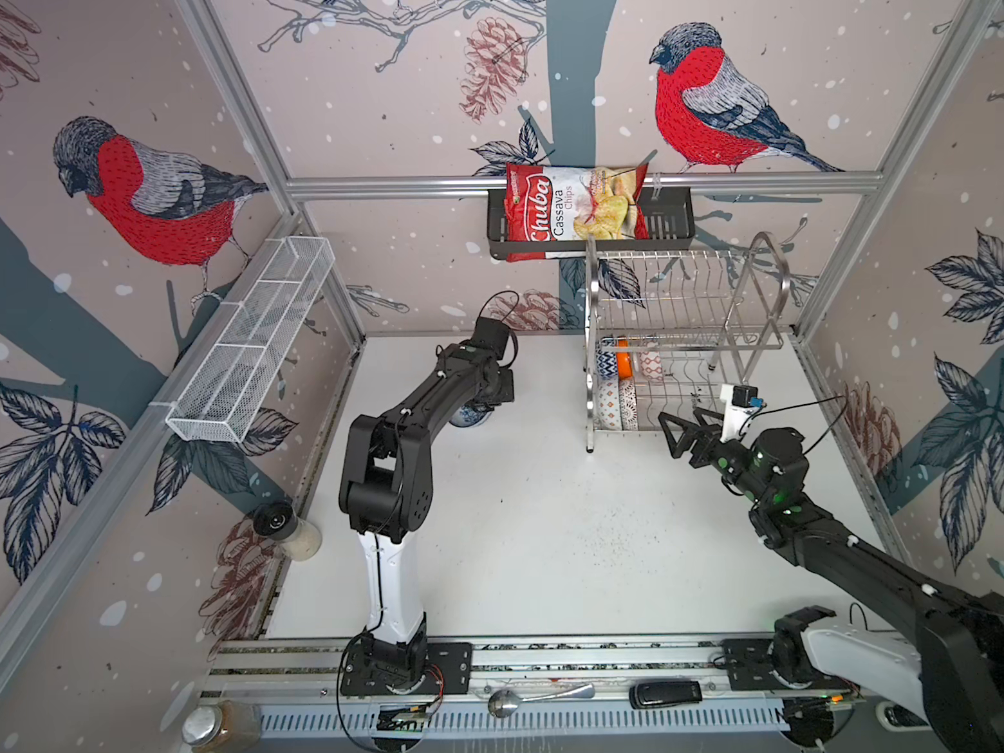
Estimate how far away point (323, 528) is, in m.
0.901
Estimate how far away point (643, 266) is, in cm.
114.3
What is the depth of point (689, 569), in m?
0.860
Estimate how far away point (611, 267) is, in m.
1.164
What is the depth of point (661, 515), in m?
0.920
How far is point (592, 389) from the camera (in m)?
0.941
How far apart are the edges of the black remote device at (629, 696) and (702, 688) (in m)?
0.113
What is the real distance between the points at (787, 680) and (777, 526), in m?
0.276
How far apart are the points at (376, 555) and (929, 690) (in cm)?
58.7
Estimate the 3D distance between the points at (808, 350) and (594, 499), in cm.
76.4
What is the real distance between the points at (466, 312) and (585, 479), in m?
0.568
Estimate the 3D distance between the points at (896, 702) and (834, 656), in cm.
8.7
